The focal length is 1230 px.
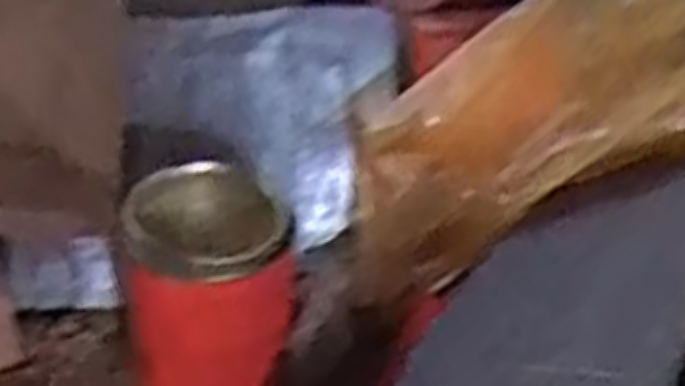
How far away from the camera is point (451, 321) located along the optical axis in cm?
46.0

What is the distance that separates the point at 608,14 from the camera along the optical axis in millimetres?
557

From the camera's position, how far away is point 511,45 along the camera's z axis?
1.774 feet

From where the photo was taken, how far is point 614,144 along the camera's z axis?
0.530 meters

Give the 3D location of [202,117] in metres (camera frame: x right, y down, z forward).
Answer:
(-0.068, -0.037, 0.593)

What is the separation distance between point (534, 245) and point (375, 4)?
0.477 feet

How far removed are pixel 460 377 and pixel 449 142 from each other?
0.422 ft

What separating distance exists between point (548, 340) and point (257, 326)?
0.121m

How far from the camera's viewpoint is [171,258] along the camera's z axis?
49.7cm

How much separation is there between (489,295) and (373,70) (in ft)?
0.485

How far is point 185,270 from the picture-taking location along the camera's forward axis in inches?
19.35

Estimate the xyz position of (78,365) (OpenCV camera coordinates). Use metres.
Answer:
(-0.117, 0.077, 0.545)

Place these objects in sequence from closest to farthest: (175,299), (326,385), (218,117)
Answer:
(175,299) < (326,385) < (218,117)

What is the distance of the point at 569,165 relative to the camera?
20.72 inches

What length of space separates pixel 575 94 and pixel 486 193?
0.059 m

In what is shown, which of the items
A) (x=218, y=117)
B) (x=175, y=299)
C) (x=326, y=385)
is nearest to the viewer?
(x=175, y=299)

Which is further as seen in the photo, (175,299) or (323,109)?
(323,109)

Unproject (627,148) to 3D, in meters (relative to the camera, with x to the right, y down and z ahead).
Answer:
(0.123, -0.019, 0.531)

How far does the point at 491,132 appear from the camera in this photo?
0.535m

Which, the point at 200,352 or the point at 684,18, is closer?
the point at 200,352

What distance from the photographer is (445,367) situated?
0.445 m

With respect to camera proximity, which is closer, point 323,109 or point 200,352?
point 200,352

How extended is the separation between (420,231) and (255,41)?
12.1 centimetres
